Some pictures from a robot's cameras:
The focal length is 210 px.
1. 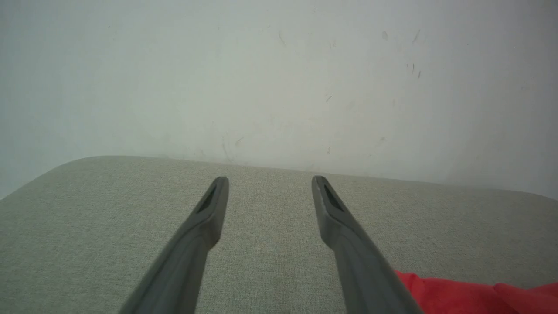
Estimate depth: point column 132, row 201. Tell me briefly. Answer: About 286mm from the camera.
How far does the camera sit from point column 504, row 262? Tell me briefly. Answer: Somewhere near 229mm.
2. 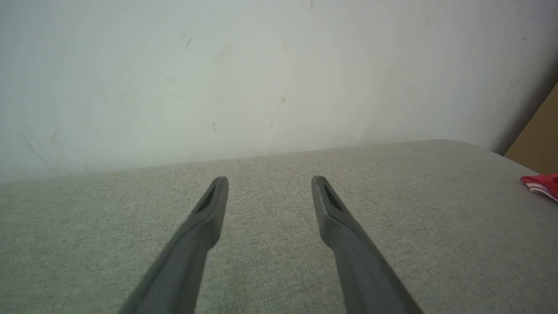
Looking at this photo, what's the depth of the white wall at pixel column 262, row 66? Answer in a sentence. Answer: I'd say 348mm.
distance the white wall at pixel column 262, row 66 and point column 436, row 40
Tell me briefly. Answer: Around 400mm.
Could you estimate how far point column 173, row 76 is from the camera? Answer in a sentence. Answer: The depth is 310mm.
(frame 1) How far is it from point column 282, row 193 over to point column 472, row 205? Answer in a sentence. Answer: The distance is about 297mm.
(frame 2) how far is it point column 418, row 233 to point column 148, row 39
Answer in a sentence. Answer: The distance is about 374mm.
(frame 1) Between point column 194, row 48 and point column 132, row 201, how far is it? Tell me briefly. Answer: Somewhere around 313mm.
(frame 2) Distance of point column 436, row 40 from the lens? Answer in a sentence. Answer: It's roughly 453mm from the lens.
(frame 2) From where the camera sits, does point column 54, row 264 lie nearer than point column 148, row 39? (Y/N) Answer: Y
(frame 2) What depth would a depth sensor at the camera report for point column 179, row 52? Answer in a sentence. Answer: Point column 179, row 52 sits about 298mm away.
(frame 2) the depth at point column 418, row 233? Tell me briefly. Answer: 177mm from the camera.
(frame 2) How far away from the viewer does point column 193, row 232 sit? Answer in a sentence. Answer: That's 68mm.
